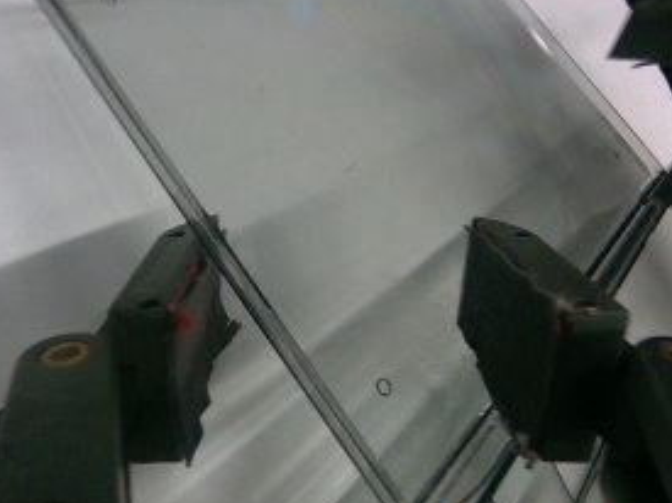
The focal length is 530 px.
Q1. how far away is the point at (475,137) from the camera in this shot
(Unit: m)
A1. ~0.209 metres

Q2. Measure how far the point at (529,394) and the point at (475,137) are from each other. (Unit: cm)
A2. ~14.6 centimetres

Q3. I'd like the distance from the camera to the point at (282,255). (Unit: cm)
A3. ~13.1 centimetres

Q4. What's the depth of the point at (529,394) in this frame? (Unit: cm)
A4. ~8.1 centimetres

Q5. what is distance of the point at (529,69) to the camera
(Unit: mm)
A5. ~261 millimetres

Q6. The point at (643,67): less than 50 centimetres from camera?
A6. yep

